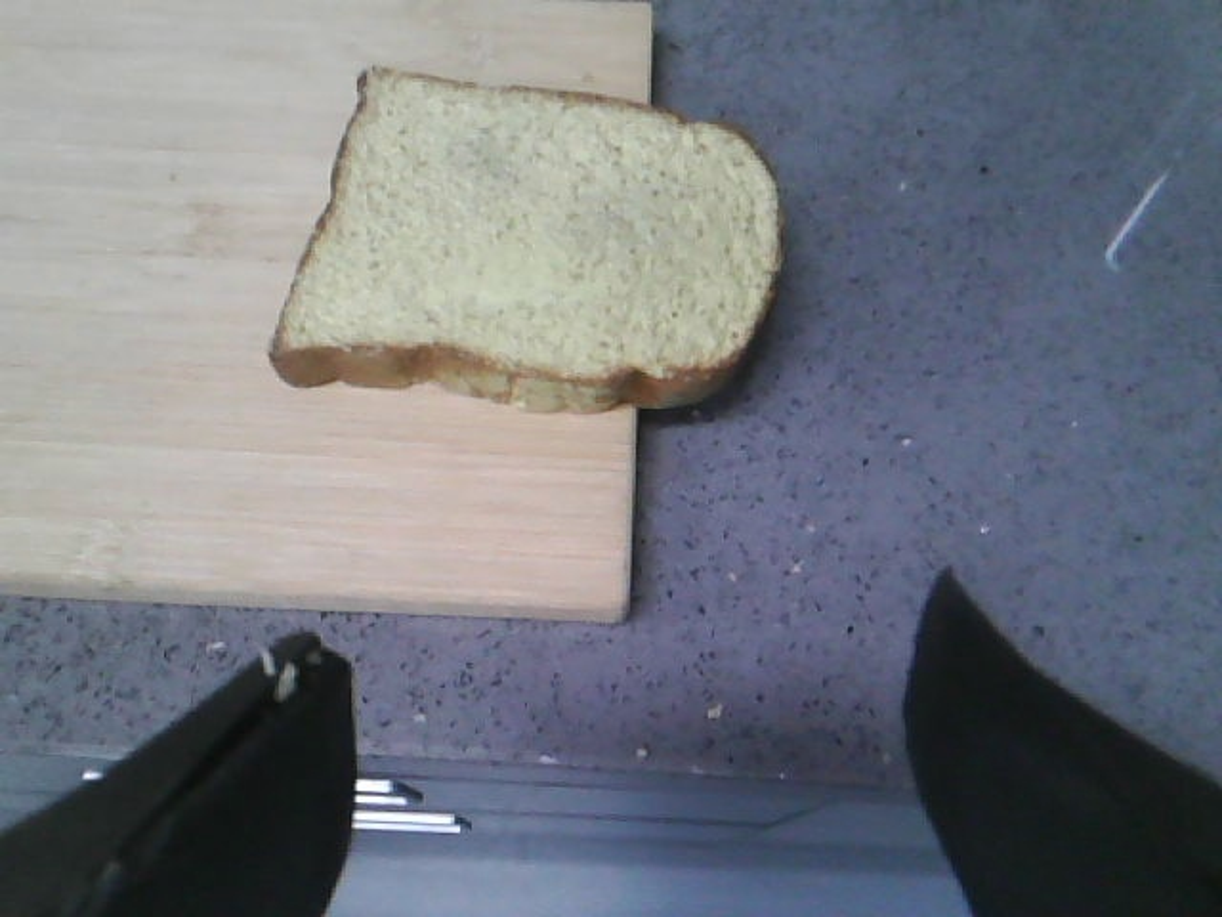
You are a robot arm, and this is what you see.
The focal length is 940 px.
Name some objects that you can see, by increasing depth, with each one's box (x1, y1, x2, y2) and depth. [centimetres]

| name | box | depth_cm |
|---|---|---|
| bread slice | [271, 69, 781, 411] | 28.4 |
| wooden cutting board | [0, 0, 651, 623] | 31.9 |

